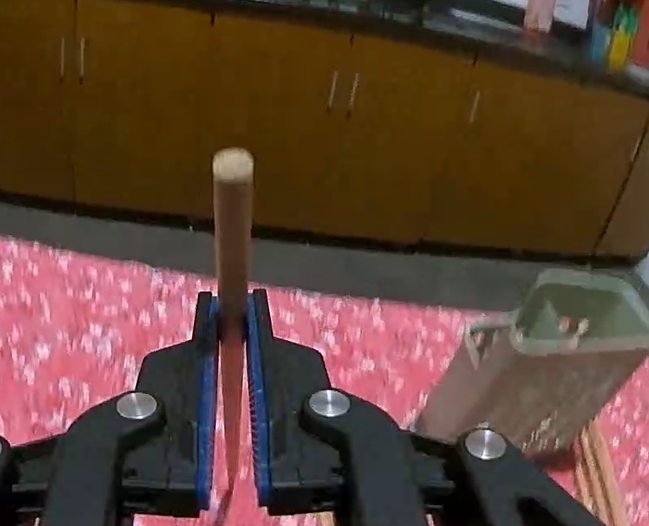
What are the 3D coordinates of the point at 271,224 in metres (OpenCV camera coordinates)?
(-0.168, -0.122, 1.582)

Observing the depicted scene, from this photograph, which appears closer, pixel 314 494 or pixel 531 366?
pixel 314 494

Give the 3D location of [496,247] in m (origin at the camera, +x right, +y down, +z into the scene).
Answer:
(0.640, -0.038, 1.791)

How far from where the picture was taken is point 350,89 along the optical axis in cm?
134.0

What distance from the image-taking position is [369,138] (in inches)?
56.64

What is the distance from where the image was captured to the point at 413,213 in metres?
1.63

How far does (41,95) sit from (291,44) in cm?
73.5

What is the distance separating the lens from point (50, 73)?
46.29 inches

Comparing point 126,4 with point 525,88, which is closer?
point 126,4

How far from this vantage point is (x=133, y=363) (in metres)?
0.35

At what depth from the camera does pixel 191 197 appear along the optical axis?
1486 millimetres

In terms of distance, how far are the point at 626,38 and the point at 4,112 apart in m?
2.32

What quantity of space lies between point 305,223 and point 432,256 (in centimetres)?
49.0

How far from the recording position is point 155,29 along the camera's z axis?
115.7 centimetres

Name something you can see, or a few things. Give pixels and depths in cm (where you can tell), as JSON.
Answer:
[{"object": "grey-green utensil holder", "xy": [544, 368], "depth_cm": 26.8}, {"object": "wooden chopstick", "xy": [232, 238]}]

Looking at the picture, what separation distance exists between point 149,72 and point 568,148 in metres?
1.37

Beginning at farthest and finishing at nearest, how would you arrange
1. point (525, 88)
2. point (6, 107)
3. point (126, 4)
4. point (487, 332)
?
point (525, 88) → point (6, 107) → point (126, 4) → point (487, 332)

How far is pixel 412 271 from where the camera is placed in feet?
5.49
